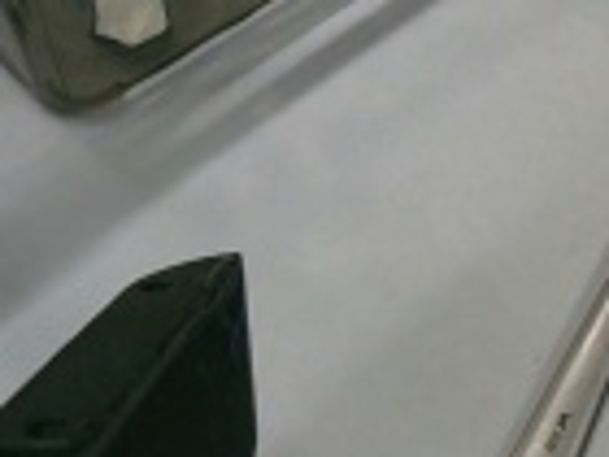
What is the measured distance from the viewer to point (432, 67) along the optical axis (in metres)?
0.225

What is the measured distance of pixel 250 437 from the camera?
10.1cm

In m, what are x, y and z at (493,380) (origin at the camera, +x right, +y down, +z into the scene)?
(0.038, 0.030, 0.185)

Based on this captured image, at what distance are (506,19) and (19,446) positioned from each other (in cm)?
19.0

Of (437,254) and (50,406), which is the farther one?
(437,254)

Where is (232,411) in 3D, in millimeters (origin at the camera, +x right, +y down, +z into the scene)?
(-6, 18, 95)

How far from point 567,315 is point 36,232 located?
108 millimetres

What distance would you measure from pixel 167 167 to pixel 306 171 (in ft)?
0.095

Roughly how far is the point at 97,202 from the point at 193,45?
0.042 metres

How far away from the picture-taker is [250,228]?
0.202 metres

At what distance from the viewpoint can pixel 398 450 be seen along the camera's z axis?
0.584 ft

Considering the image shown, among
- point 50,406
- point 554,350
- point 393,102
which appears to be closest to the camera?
point 50,406

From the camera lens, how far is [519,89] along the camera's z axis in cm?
22.2

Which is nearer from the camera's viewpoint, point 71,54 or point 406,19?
point 71,54

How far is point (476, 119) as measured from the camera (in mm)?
217

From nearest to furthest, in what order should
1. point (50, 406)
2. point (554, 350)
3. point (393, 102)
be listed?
point (50, 406) < point (554, 350) < point (393, 102)

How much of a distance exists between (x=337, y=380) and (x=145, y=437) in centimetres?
11.1

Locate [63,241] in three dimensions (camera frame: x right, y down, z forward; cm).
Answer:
(-4.6, 0.3, 20.1)

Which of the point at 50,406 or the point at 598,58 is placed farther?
the point at 598,58

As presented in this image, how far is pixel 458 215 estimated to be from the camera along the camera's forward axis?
0.670ft

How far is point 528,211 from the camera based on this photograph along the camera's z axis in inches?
8.08

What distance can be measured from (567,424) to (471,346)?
0.98 inches

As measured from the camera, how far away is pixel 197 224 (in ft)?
0.667
